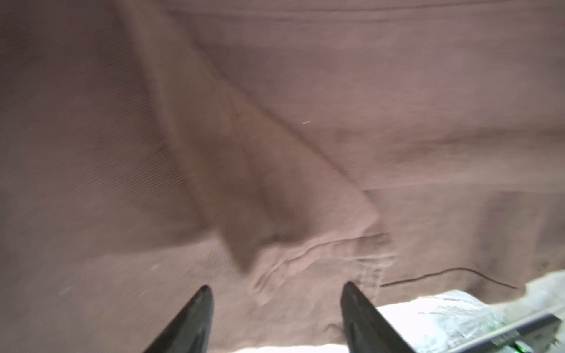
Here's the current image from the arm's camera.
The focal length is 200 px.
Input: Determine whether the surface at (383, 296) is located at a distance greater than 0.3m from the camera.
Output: No.
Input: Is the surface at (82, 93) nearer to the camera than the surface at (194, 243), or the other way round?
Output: The surface at (82, 93) sits closer.
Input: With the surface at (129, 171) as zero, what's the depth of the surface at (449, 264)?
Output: 0.076m.
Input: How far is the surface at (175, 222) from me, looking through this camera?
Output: About 0.118m.
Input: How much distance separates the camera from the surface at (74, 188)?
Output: Roughly 0.101m from the viewpoint.
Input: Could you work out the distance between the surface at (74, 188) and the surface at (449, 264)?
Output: It comes to 0.281m.
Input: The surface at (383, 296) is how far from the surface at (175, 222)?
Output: approx 0.181m
